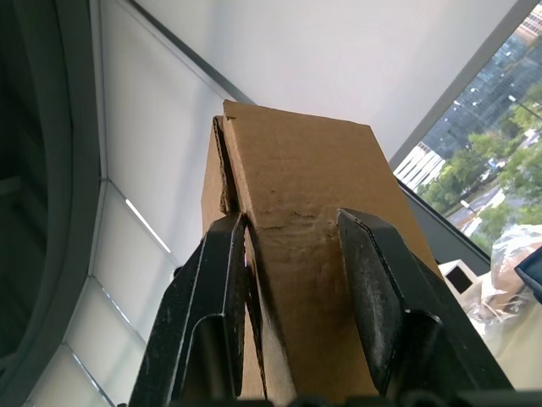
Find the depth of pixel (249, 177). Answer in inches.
4.1 in
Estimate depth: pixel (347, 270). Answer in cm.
9.1 cm
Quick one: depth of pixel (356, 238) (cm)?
8.4 cm
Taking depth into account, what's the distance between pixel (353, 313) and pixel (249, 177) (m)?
0.050 m
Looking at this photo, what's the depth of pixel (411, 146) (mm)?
824 mm
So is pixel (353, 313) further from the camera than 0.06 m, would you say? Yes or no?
yes
